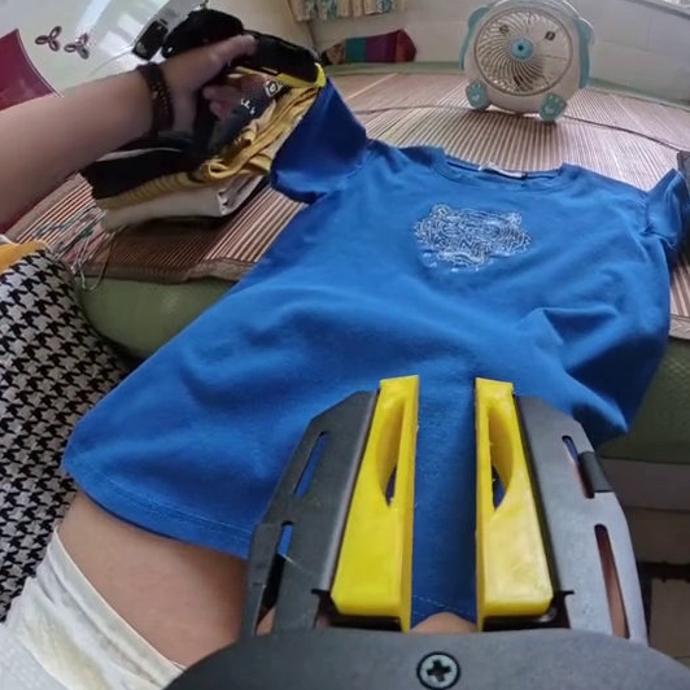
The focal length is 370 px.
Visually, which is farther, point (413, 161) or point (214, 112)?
point (413, 161)

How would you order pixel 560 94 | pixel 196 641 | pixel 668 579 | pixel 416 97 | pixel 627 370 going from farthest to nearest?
pixel 416 97 > pixel 560 94 > pixel 668 579 > pixel 627 370 > pixel 196 641

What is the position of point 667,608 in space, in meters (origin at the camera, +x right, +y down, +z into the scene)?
(0.580, 0.498, 0.373)

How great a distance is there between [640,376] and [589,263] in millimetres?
139

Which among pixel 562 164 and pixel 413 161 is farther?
pixel 413 161

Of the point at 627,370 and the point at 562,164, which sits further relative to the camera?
the point at 562,164

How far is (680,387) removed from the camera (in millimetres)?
240

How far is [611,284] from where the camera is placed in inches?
11.68

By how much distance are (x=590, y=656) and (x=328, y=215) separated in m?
0.487

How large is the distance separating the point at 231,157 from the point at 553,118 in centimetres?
66.2

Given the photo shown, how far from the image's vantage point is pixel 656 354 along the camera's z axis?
24.5 cm

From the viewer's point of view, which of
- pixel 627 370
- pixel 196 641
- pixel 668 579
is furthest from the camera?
pixel 668 579

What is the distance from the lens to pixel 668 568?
0.414m

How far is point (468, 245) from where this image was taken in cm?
38.9

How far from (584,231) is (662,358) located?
18.9 cm

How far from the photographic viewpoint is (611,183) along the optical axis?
1.370 ft

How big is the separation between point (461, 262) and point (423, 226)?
0.288 feet

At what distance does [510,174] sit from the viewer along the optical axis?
48.8 cm

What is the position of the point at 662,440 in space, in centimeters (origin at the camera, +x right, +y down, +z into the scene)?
(31.4, 8.9, 26.1)

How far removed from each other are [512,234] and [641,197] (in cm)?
23.4

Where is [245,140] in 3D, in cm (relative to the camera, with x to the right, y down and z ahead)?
(-15.5, -28.8, 48.9)

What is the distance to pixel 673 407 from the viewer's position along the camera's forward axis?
24.6cm

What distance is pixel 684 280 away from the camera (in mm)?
279
